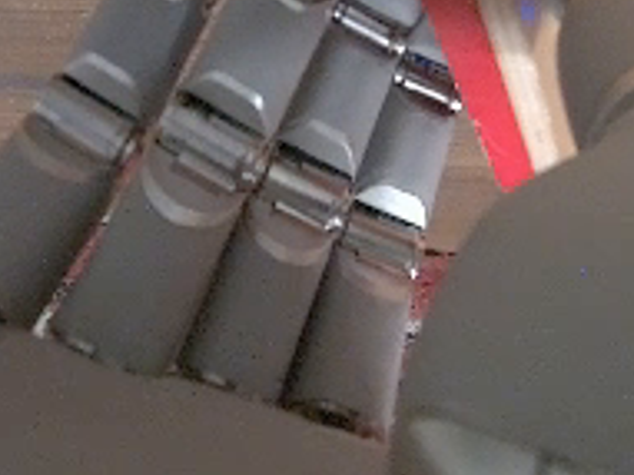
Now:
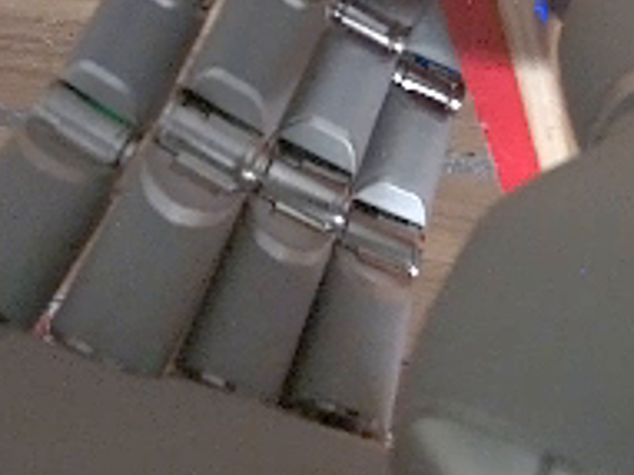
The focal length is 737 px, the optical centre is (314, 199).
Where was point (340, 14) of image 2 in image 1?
moved
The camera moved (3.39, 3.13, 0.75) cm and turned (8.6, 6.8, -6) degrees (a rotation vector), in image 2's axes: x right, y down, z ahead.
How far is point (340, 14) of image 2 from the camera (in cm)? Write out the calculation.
Match in image 1: it moved, so can't triangulate
Estimated depth ≈ 12.0 cm
